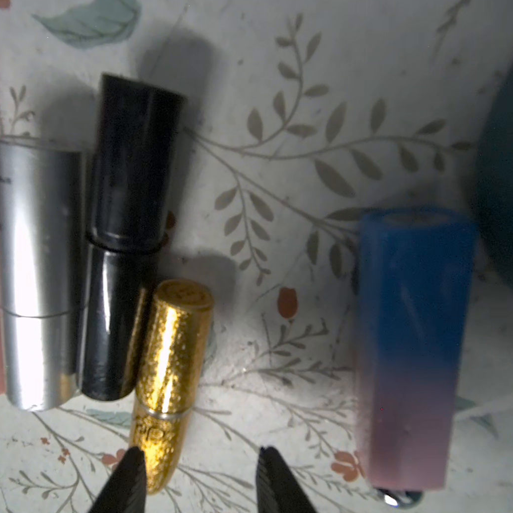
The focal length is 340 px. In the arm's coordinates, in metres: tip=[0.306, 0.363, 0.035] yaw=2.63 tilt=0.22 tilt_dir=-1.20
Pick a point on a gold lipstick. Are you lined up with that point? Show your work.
Gold lipstick: at (175, 366)
Going straight down, the gripper lands at: (221, 408)
Gap right in the image ≈ -0.011 m
Gap up in the image ≈ 0.026 m
Image right, in the arm's axes = (cos(yaw), sin(yaw)) = (cos(2.63), sin(2.63)) = (-0.872, 0.490)
Image up, in the arm's axes = (-sin(yaw), cos(yaw)) = (-0.490, -0.872)
Move = gap right · image right + gap up · image up = -0.011 · (-0.872, 0.490) + 0.026 · (-0.490, -0.872) = (-0.003, -0.028) m
Goal = tip + move = (0.306, 0.363) + (-0.003, -0.028) = (0.303, 0.335) m
Distance to move = √((-0.003)² + (-0.028)²) = 0.028 m
Lined up (within 0.02 m)? 0.028 ≥ 0.02, so no
